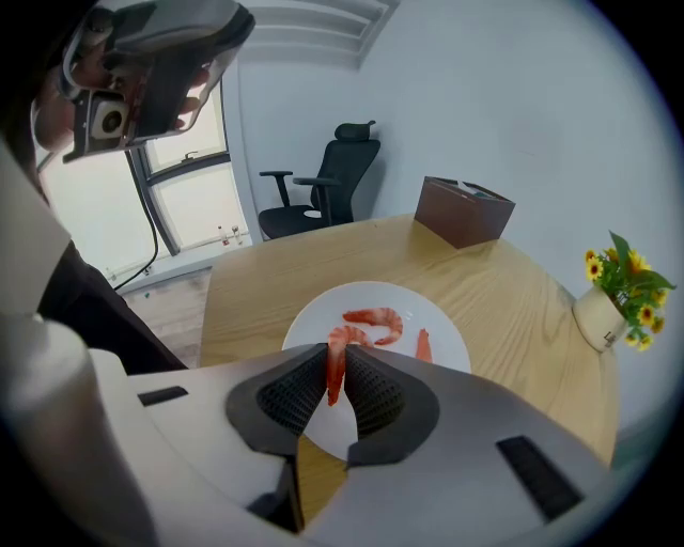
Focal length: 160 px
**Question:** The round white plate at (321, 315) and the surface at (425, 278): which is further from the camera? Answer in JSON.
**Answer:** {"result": "surface at (425, 278)"}

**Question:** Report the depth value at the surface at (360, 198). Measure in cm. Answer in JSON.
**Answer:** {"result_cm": 139.2}

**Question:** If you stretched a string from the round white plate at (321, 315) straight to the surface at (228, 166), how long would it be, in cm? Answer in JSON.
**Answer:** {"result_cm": 175.6}

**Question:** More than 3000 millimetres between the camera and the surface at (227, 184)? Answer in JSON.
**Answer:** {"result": false}

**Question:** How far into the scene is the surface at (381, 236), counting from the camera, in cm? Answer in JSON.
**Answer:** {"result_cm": 27.3}

